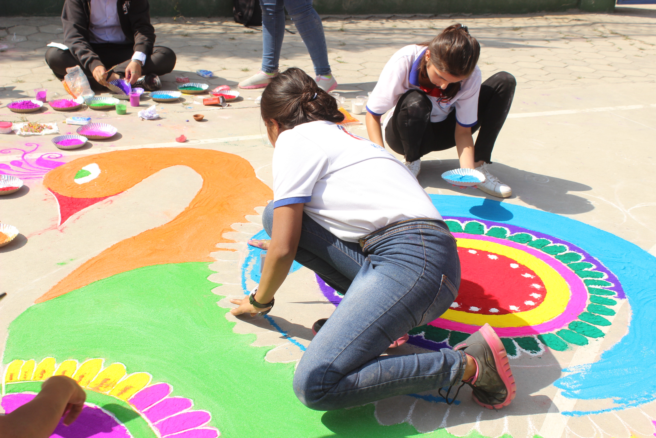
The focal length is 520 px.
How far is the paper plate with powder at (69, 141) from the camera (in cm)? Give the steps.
Edges: (51, 141), (86, 141)
True span ~ 21.1 cm
Span in the image = 86 - 51 = 35 px
Depth = focal length * true span / span in the image = 520 * 21.1 / 35 = 313.5 cm
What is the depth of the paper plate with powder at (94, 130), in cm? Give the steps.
Edges: (76, 130), (116, 130)
True span ~ 25.4 cm
Span in the image = 116 - 76 = 40 px
Depth = focal length * true span / span in the image = 520 * 25.4 / 40 = 330.2 cm
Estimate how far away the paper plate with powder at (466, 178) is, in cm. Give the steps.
Edges: (441, 177), (485, 177)
True span ~ 22.4 cm
Span in the image = 485 - 441 = 44 px
Depth = focal length * true span / span in the image = 520 * 22.4 / 44 = 264.7 cm
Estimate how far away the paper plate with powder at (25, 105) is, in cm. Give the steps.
Edges: (6, 106), (43, 104)
True span ~ 25.2 cm
Span in the image = sqrt((43 - 6)**2 + (106 - 104)**2) = 37 px
Depth = focal length * true span / span in the image = 520 * 25.2 / 37 = 354.2 cm
